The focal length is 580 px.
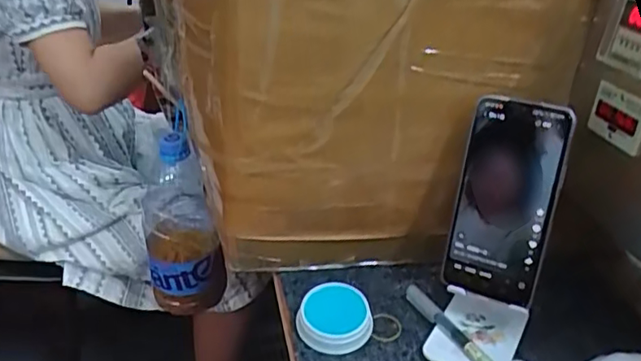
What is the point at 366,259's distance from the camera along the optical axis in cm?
56.7

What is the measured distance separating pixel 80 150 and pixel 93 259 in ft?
0.722

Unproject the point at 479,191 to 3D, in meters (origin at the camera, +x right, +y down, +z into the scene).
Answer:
(0.128, 0.009, 0.466)

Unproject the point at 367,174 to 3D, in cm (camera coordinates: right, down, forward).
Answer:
(4.1, -0.5, 50.9)

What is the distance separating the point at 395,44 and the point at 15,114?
796 mm

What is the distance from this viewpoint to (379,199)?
20.68 inches

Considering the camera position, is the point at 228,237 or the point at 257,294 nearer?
the point at 228,237

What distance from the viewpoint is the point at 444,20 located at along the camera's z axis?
46.1 centimetres

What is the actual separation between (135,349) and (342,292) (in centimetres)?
82.1

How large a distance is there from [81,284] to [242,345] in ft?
1.153

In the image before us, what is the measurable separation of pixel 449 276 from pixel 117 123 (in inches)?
30.65

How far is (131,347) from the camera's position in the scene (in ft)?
3.836

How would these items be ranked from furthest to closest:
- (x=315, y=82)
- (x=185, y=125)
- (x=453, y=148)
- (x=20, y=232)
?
1. (x=20, y=232)
2. (x=185, y=125)
3. (x=453, y=148)
4. (x=315, y=82)

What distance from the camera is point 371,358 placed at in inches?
18.31

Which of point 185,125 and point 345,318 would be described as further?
point 185,125

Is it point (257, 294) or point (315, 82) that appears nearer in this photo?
point (315, 82)

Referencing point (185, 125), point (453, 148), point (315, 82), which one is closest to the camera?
point (315, 82)

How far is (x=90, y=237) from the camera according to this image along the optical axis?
37.65 inches

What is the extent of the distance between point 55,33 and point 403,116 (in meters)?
0.659

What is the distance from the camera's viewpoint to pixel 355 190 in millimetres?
517

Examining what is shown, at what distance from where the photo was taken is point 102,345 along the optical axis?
116.4 cm

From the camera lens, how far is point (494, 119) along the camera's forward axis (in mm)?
458

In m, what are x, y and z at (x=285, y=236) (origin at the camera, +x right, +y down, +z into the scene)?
(-0.032, 0.052, 0.535)
